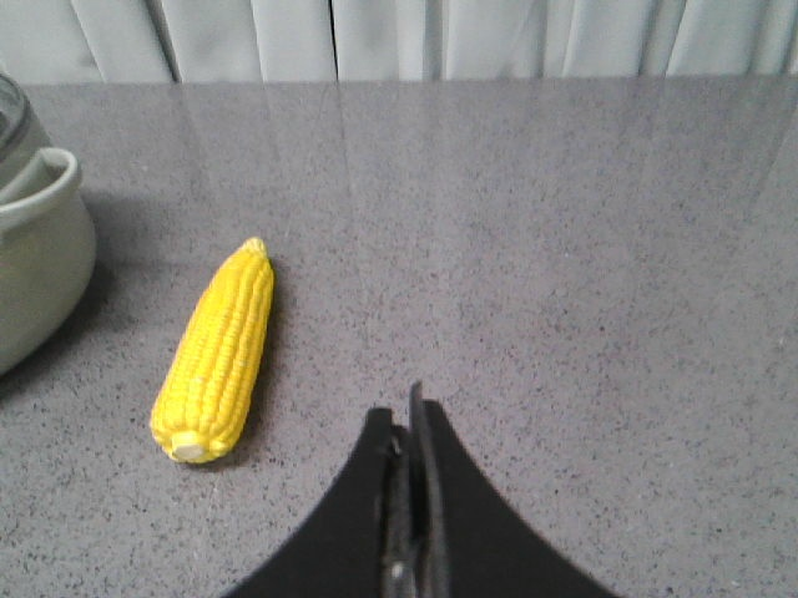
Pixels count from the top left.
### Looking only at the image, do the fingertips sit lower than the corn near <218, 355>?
Yes

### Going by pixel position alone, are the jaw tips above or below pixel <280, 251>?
Below

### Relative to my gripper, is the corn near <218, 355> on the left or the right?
Left

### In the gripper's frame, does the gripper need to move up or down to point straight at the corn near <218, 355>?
Down

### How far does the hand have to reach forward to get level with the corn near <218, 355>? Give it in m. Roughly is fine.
~0.22 metres

